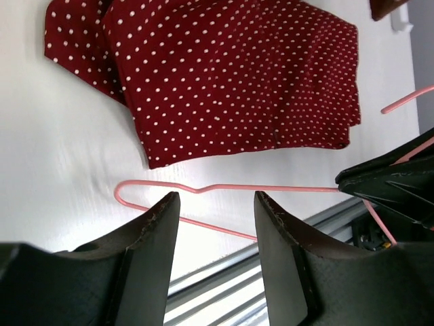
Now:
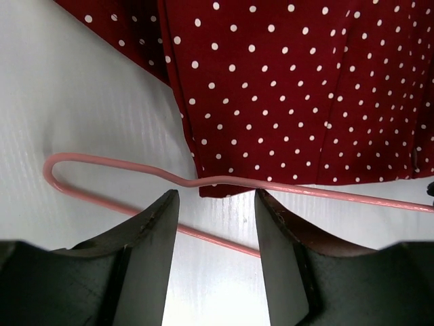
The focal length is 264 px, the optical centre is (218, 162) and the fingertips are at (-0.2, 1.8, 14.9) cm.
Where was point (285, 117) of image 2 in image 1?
[191, 115]
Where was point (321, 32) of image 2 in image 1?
[199, 70]
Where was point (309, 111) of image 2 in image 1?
[204, 111]
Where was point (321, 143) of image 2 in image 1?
[215, 129]
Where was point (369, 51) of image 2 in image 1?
[229, 77]
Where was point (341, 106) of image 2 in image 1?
[222, 107]
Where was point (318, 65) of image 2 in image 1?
[203, 86]
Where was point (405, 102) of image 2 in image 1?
[261, 104]
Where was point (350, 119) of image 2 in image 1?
[229, 114]
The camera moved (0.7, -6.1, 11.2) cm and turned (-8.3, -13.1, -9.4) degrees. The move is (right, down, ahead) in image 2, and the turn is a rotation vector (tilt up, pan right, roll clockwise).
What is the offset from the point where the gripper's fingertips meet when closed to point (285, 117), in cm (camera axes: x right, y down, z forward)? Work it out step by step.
Same point in image 1: (191, 115)
Lens distortion: small
Corrected for the turn = (191, 115) rotated by (8.3, 13.1, 9.4) degrees = (263, 75)
Parallax in y = 75 - 117 = -42 px
Pixels from centre = 75 - 162 = -87 px
Depth = (focal length × move down - pixels from centre × move ahead) / parallax = (264 × (-6.1) - (-87) × 11.2) / (-42) = (-1610.4 - (-974.4)) / (-42) = -636 / (-42) = 15.1 cm
Right of the camera = (x - centre x) × depth / focal length = (285 - 218) × 15.1 / 264 = 3.8 cm
Down from the camera = (y - centre y) × depth / focal length = (117 - 162) × 15.1 / 264 = -2.6 cm
Offset = (right, down, depth) - fingertips = (3.8, -2.6, 15.1) - (-0.2, 1.8, 14.9) = (4.0, -4.4, 0.2) cm
Is that point where the fingertips would close? no
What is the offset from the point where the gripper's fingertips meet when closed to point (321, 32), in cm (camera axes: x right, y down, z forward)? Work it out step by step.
Same point in image 1: (199, 70)
Lens distortion: small
Corrected for the turn = (199, 70) rotated by (8.3, 13.1, 9.4) degrees = (280, 26)
Parallax in x = 280 - 321 = -41 px
Pixels from centre = 280 - 218 = 62 px
Depth = (focal length × move right - pixels from centre × move ahead) / parallax = (264 × 0.7 - 62 × 11.2) / (-41) = (184.8 - 694.4) / (-41) = -509.6 / (-41) = 12.4 cm
Right of the camera = (x - centre x) × depth / focal length = (321 - 218) × 12.4 / 264 = 4.8 cm
Down from the camera = (y - centre y) × depth / focal length = (32 - 162) × 12.4 / 264 = -6.1 cm
Offset = (right, down, depth) - fingertips = (4.8, -6.1, 12.4) - (-0.2, 1.8, 14.9) = (5.0, -7.9, -2.5) cm
Is that point where the fingertips would close? no
